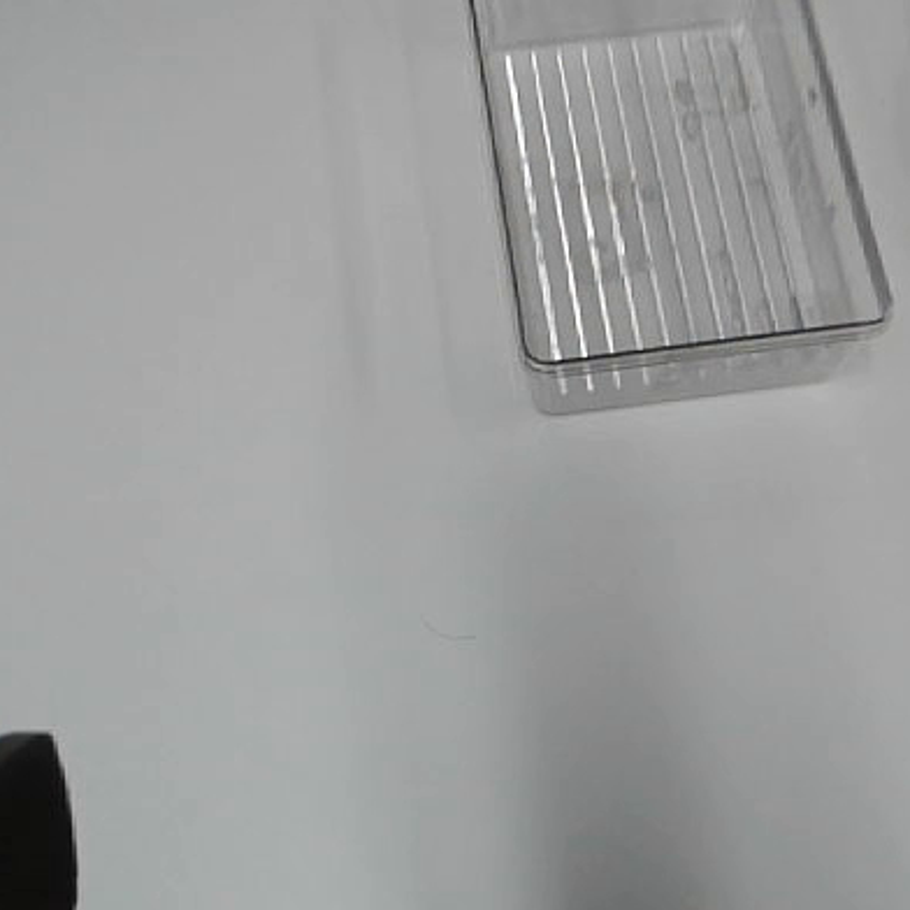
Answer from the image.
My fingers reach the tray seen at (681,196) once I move 70 millimetres to the right, 24 millimetres up and 390 millimetres forward.
